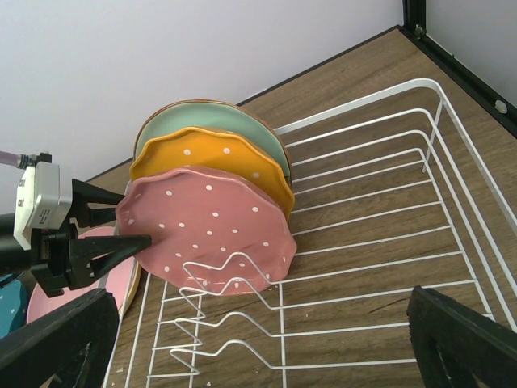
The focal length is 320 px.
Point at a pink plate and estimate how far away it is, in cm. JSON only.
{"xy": [202, 214], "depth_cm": 32.9}
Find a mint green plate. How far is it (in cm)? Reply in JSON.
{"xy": [224, 116], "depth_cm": 32.8}
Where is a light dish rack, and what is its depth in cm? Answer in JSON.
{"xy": [440, 173], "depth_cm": 38.3}
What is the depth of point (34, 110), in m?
0.62
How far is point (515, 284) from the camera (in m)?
0.27
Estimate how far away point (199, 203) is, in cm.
31.9
